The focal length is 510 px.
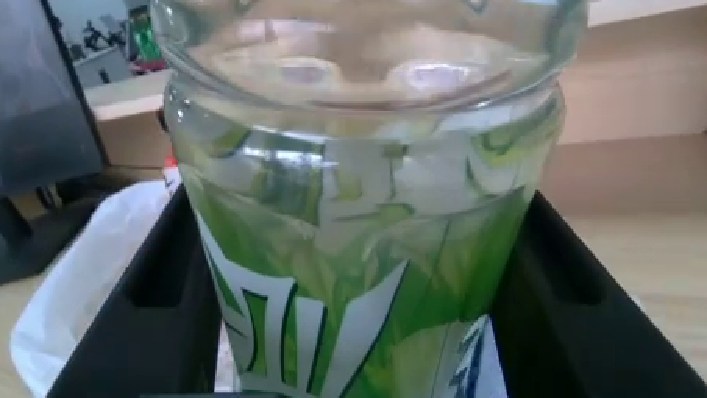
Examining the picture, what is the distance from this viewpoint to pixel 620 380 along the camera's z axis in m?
0.072

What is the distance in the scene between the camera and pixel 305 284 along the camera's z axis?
3.16 inches

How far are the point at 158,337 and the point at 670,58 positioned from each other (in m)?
0.529

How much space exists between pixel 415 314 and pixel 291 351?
2.2 centimetres

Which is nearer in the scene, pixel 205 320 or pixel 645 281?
pixel 205 320

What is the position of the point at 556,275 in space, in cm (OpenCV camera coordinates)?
(3.6, 1.3, 9.4)

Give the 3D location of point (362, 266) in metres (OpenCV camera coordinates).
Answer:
(0.001, 0.010, 0.079)

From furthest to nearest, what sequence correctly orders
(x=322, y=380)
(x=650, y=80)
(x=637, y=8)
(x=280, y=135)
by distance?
(x=650, y=80) → (x=637, y=8) → (x=322, y=380) → (x=280, y=135)

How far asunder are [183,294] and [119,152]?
2.583ft

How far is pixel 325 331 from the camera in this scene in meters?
0.085

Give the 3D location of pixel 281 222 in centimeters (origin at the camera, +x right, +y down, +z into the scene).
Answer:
(-1.1, 0.3, 7.5)

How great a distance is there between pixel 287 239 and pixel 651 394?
52 mm

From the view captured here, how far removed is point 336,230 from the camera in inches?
2.95

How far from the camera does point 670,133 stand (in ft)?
1.709

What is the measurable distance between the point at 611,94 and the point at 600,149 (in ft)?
0.189

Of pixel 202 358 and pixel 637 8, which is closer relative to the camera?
pixel 202 358

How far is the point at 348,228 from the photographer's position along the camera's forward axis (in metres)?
0.075

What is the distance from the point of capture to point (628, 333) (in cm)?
7.9

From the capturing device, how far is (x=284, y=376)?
0.093 metres

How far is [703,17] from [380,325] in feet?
1.607

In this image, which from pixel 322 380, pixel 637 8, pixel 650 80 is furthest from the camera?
pixel 650 80

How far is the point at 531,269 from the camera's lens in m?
0.091

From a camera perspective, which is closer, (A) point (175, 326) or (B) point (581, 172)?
(A) point (175, 326)
